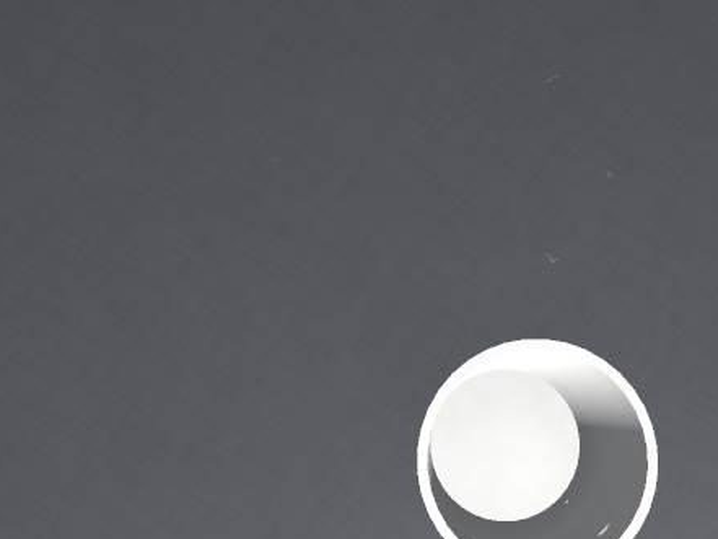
Prompt: I'd like the distance from the camera to the mug at (542, 468).
[1] 28.9 centimeters
[2] 103.3 centimeters
[3] 15.3 centimeters
[4] 54.6 centimeters
Response: 1

Prompt: How far does the spot at (5, 323) lie from the point of view of this shot?
[1] 33.2 centimeters
[2] 62.9 centimeters
[3] 225.2 centimeters
[4] 119.0 centimeters
Response: 1

Prompt: I'm trying to tell which is farther from the camera, the spot at (653, 246) or the spot at (230, 0).
[1] the spot at (653, 246)
[2] the spot at (230, 0)
Response: 2

Prompt: How far off is the spot at (17, 359) from whoever took this picture?
[1] 15.6 centimeters
[2] 32.8 centimeters
Response: 2

Prompt: Guess how far the spot at (402, 98) is from the lens.
[1] 33.4 centimeters
[2] 18.4 centimeters
[3] 60.6 centimeters
[4] 110.0 centimeters
Response: 1

Prompt: Kindly provide the distance between the spot at (402, 98) and the mug at (542, 468).
[1] 18.0 centimeters
[2] 26.0 centimeters
[3] 8.7 centimeters
[4] 12.5 centimeters
Response: 1

